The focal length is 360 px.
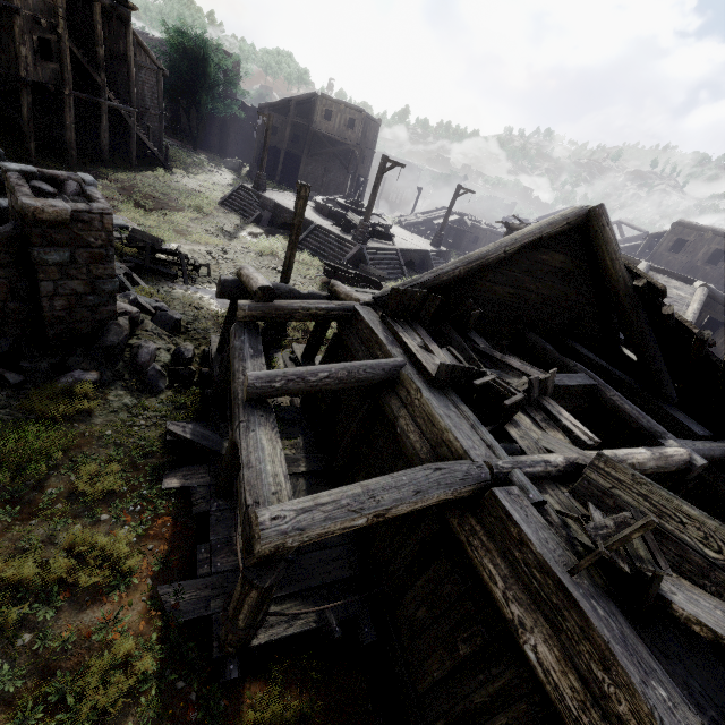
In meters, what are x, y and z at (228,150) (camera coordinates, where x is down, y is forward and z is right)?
(-26.99, 46.06, -17.06)

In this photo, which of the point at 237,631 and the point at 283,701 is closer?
the point at 237,631

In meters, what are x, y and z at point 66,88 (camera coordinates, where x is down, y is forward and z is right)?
(-15.45, 20.47, -16.73)

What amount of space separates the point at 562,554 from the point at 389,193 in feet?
277

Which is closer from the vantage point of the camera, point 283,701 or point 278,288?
point 283,701

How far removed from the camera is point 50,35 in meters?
19.1

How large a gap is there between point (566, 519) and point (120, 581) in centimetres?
560

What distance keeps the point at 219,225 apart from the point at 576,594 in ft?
75.2

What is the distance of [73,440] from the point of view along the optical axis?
634 cm

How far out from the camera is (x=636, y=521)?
124 inches

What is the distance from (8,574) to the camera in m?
4.21

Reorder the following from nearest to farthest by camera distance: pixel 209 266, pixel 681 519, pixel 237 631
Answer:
pixel 681 519 < pixel 237 631 < pixel 209 266

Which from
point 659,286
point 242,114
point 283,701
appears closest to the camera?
point 283,701

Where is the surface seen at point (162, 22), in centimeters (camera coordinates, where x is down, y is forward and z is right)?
(-3190, 3397, -1874)

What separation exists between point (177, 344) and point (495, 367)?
26.8 feet

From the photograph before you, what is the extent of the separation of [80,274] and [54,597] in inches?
228

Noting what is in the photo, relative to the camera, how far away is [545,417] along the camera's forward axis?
6.06 m

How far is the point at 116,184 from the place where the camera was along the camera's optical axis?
74.6 ft

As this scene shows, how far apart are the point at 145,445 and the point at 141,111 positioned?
32.4 m

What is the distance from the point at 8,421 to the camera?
20.4 feet

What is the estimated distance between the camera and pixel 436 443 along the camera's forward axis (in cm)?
471

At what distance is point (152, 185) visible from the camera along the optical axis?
24.3 metres
